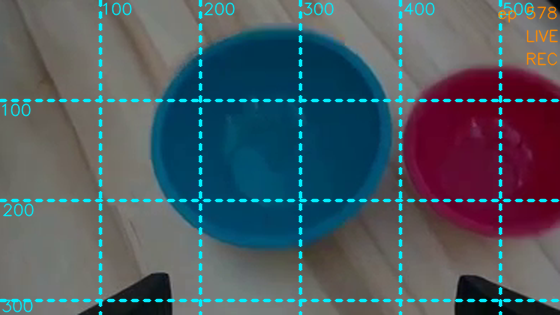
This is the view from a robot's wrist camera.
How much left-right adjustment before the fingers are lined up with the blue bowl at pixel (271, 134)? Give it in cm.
1.0 centimeters to the left
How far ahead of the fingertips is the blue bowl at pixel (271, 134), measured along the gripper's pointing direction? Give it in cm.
about 25.7 centimeters
